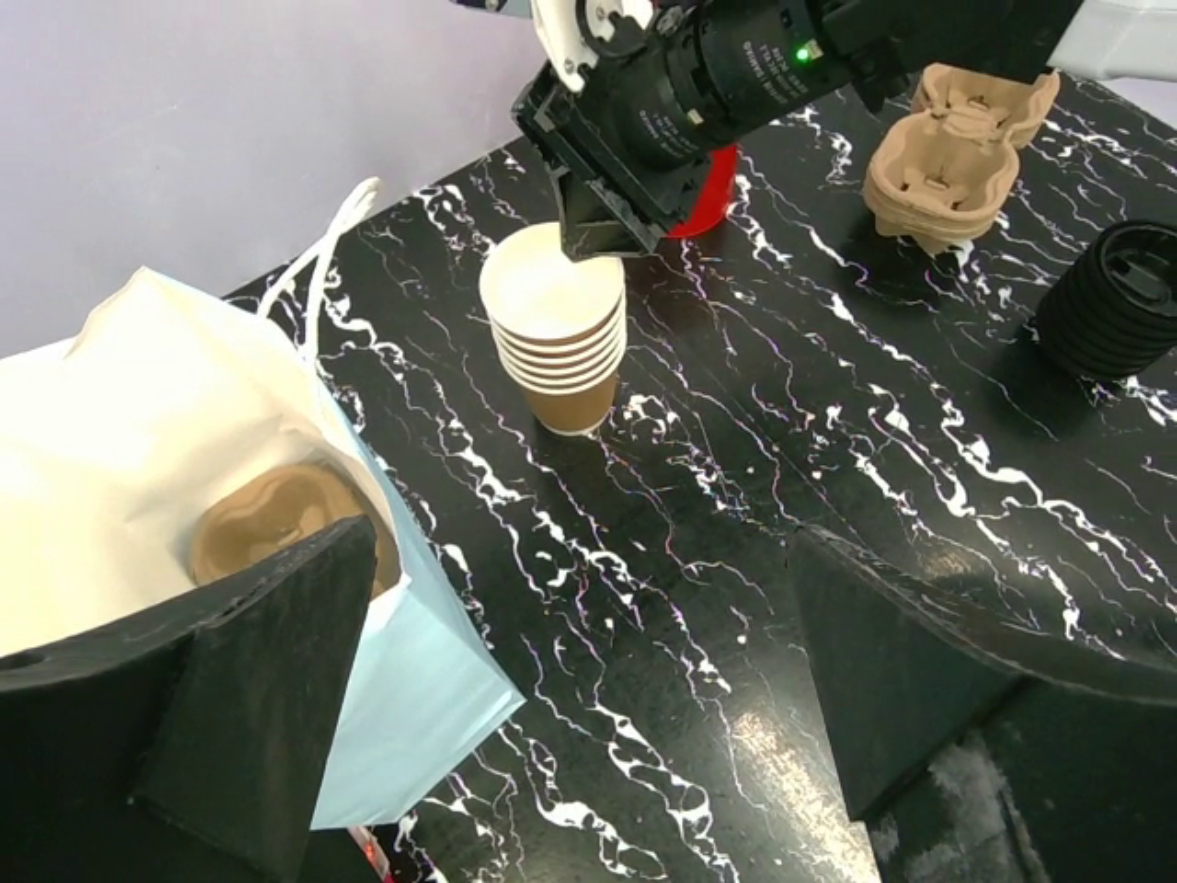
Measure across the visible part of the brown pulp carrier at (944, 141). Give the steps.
True size ≈ 10.3 cm
Opposite edges: (900, 120), (1015, 176)
Size in the image = √((1015 − 900)² + (176 − 120)²) = 128 px
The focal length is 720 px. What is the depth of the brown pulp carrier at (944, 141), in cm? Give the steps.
Depth = focal length × true size ÷ size in the image = 720 × 10.3 ÷ 128 = 57.9 cm
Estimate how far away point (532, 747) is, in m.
0.465
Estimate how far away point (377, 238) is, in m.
0.666
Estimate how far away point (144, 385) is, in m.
0.344
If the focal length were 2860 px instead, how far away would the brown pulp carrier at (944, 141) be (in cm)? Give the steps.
Depth = focal length × true size ÷ size in the image = 2860 × 10.3 ÷ 128 = 230.1 cm
